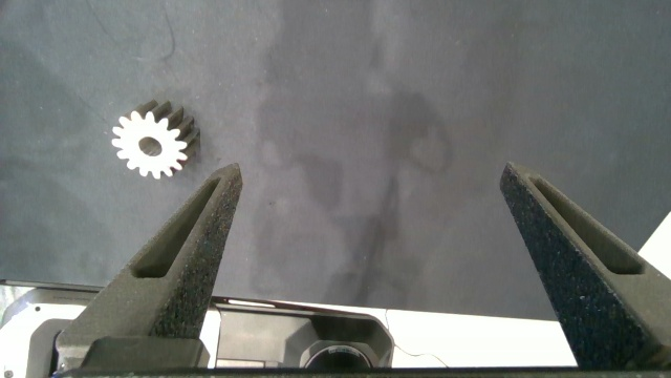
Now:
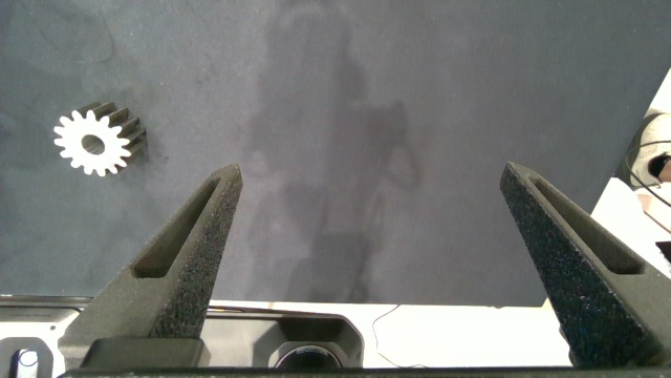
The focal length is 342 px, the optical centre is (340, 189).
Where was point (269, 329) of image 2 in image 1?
[302, 326]
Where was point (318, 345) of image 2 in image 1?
[349, 346]
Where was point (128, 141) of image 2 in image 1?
[185, 144]
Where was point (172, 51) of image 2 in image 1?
[233, 51]
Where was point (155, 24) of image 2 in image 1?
[219, 22]
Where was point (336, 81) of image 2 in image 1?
[401, 88]
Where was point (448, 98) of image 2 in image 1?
[516, 110]
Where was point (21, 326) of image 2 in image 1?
[64, 309]
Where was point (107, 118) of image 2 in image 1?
[166, 120]
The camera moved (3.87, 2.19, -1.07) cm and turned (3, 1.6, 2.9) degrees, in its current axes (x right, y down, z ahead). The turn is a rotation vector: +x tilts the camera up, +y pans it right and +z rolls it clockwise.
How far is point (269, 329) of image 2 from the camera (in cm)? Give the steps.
Same point in image 1: (302, 326)
Lens distortion: small
Corrected for the turn = (302, 326) rotated by (-3, -1.6, -2.9) degrees = (299, 350)
Shift in x = 299 − 269 = 30 px
Pixels from centre = 299 − 340 = -41 px
Depth = (focal length × move right − pixels from centre × move ahead) / shift = (342 × 3.87 − (-41) × (-1.07)) / 30 = (1323.54 − 43.87) / 30 = 1279.67 / 30 = 42.7 cm
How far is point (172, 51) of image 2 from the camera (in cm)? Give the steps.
Same point in image 1: (233, 51)
Lens distortion: small
Corrected for the turn = (233, 51) rotated by (-3, -1.6, -2.9) degrees = (218, 76)
Shift in x = 218 − 172 = 46 px
Pixels from centre = 218 − 340 = -122 px
Depth = (focal length × move right − pixels from centre × move ahead) / shift = (342 × 3.87 − (-122) × (-1.07)) / 46 = (1323.54 − 130.54) / 46 = 1193 / 46 = 25.9 cm
